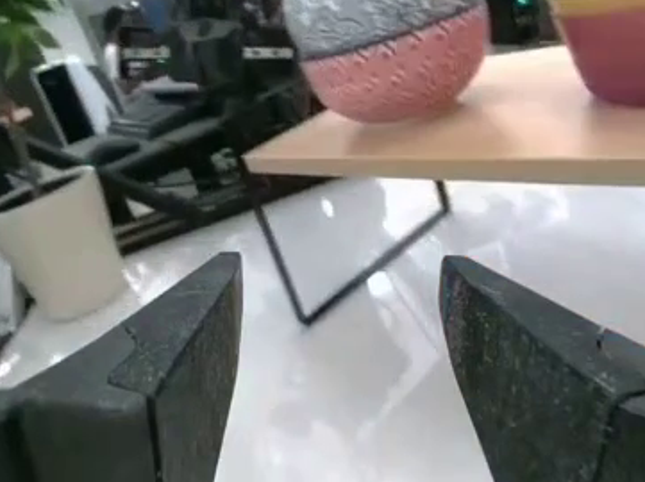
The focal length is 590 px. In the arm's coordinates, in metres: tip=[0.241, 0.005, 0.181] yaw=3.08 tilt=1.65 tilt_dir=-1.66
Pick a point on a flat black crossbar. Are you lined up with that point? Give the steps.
Flat black crossbar: pixel (377, 263)
Spot straight below the gripper: below the image
Error right in the image ≈ -0.001 m
Error up in the image ≈ 0.377 m
Image right, in the arm's axes = (cos(yaw), sin(yaw)) = (cos(3.08), sin(3.08)) = (-0.998, 0.062)
Image up, in the arm's axes = (-sin(yaw), cos(yaw)) = (-0.062, -0.998)
Move = error right × image right + error up × image up = -0.001 × (-0.998, 0.062) + 0.377 × (-0.062, -0.998) = (-0.022, -0.376) m
Target = tip + move = (0.241, 0.005) + (-0.022, -0.376) = (0.219, -0.371) m
Distance to move = √((-0.022)² + (-0.376)²) = 0.377 m
Lined up (within 0.02 m)? 0.377 ≥ 0.02, so no
